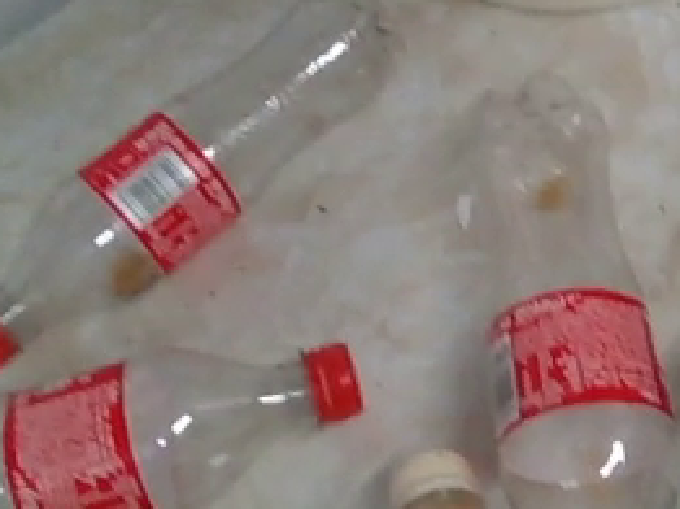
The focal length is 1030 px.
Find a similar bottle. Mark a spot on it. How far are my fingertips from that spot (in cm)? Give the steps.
Where the fingertips would meet: at (471, 506), depth ≈ 9.4 cm
Similar bottle: at (580, 403), depth ≈ 33.4 cm
Forward = object depth - fingertip depth = 33.4 - 9.4 = 24.0 cm
Right of the fingertips ≈ 3.7 cm
Down from the fingertips ≈ 5.4 cm
Total distance = √(forward² + right² + down²) = √(24.0² + 3.7² + 5.4²) = 24.9 cm
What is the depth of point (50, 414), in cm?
37.1
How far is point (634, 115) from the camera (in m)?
0.493
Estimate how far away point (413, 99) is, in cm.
52.7
